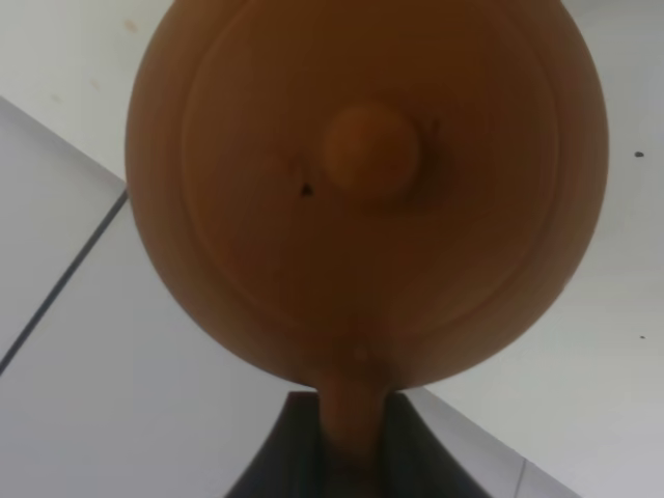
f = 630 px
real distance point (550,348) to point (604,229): 104 millimetres
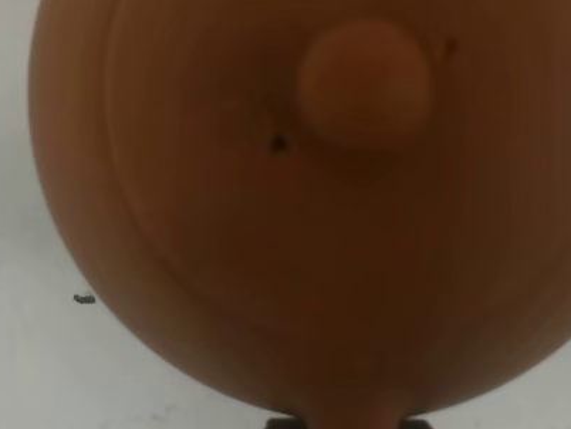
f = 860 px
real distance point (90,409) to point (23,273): 34 millimetres
